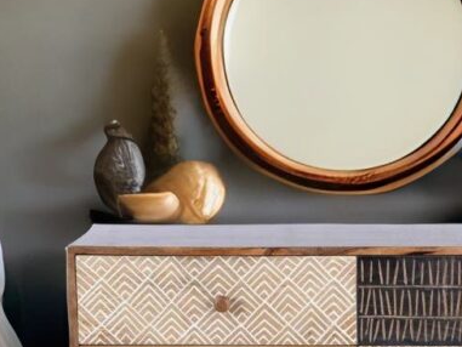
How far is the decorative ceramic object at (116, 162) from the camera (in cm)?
196.6
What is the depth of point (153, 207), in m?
1.925
